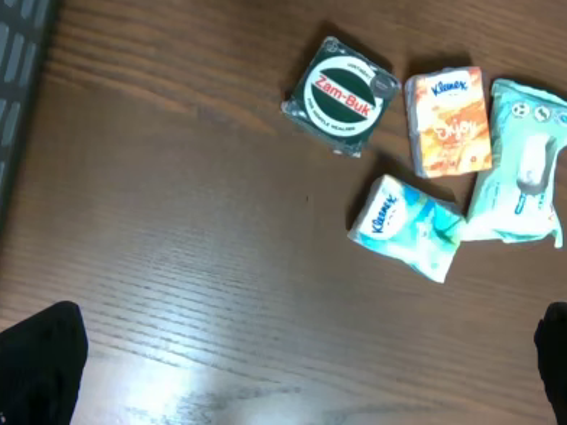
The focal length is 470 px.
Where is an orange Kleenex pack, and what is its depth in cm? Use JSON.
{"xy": [446, 109], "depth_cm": 32.8}
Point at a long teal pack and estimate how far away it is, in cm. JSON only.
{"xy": [540, 123], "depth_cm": 33.5}
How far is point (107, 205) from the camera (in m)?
0.327
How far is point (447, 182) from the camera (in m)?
0.361
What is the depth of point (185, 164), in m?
0.334
